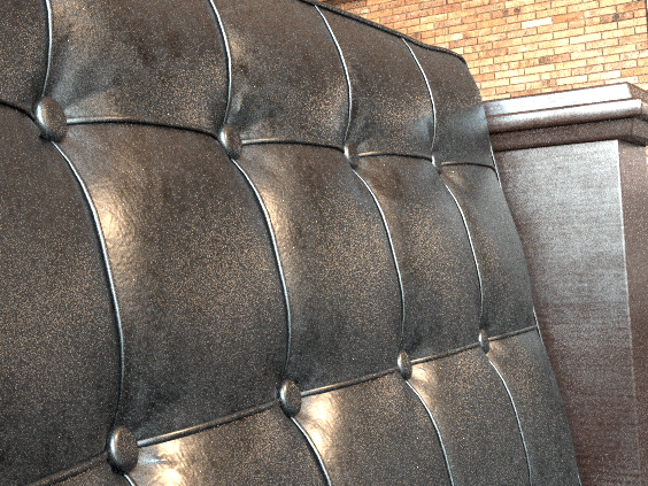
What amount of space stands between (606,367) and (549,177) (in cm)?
21

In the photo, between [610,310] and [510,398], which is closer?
[510,398]

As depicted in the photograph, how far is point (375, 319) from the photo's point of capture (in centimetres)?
75

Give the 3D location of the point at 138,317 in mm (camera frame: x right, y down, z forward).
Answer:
(-95, 38, 519)

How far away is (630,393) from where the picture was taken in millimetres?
1099

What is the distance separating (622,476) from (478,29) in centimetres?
918

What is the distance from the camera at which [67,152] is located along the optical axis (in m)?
0.52

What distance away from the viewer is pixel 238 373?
1.92ft

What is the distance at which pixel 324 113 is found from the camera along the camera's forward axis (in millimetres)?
769

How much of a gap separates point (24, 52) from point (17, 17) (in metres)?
0.02

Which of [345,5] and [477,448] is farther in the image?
[345,5]

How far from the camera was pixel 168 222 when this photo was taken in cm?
56

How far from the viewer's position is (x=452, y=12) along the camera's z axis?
1004 cm

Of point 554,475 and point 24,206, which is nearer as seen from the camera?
point 24,206

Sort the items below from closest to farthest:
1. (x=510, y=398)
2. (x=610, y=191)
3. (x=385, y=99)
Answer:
(x=385, y=99) → (x=510, y=398) → (x=610, y=191)

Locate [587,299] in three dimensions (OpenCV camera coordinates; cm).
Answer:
(28, 6, 112)

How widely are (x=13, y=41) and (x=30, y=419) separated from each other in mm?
186

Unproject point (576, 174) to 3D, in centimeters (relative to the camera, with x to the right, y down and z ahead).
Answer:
(27, -7, 112)

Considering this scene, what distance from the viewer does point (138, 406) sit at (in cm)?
52

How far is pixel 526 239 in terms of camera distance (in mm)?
1147

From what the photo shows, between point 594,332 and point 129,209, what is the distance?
0.71 m

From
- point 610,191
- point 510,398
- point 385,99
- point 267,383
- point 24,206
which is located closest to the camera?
point 24,206

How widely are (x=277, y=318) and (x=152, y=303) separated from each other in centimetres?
13
